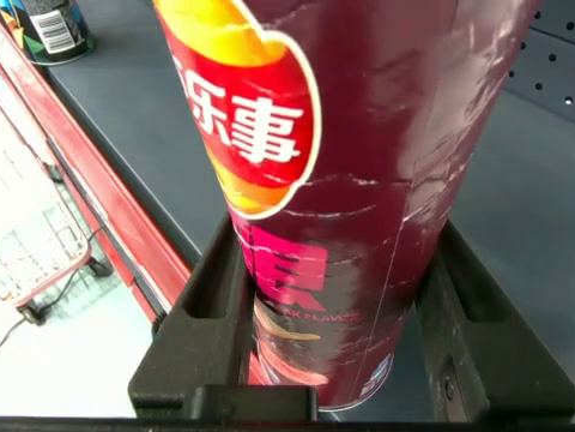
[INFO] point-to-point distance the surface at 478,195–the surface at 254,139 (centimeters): 23.9
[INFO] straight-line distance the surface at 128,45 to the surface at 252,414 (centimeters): 43.5
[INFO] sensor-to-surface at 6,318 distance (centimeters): 130.5
